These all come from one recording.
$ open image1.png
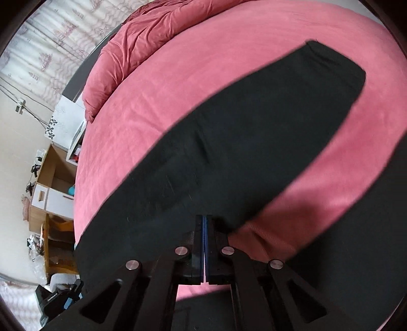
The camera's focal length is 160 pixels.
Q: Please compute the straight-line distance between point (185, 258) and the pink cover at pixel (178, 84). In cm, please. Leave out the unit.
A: 38.8
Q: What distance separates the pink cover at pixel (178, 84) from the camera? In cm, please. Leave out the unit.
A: 34.3
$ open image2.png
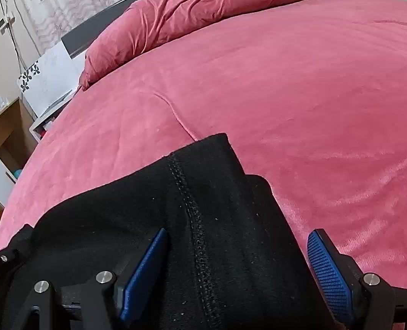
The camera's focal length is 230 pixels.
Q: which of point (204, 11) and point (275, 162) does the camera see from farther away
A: point (204, 11)
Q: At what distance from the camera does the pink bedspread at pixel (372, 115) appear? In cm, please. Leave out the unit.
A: 17.1
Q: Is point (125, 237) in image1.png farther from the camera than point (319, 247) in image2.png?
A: yes
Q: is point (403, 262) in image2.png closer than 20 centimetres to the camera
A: yes
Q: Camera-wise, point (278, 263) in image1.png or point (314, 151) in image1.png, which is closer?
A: point (278, 263) in image1.png
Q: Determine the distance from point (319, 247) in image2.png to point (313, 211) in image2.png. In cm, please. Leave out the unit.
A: 5.0
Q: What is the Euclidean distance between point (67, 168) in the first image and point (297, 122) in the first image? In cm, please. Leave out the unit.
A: 240.8
